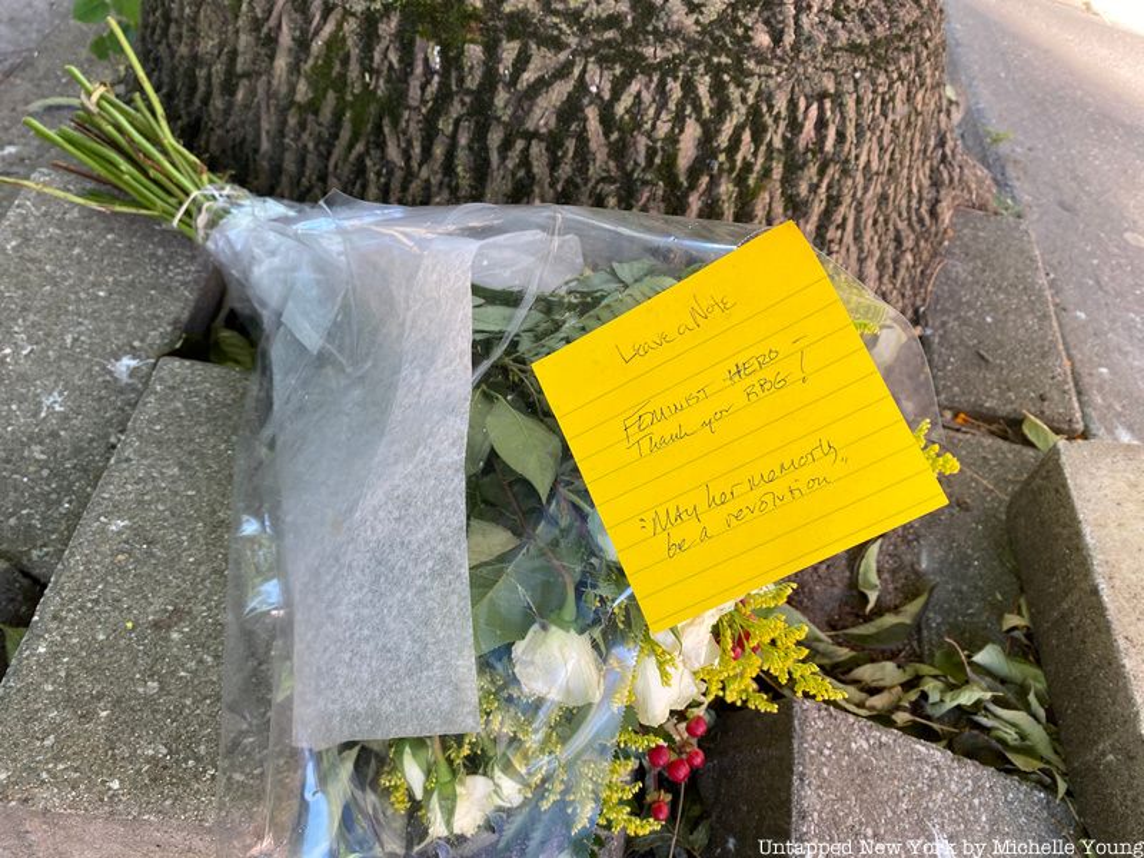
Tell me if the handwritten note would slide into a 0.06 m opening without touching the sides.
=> no
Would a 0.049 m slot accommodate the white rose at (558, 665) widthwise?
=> yes
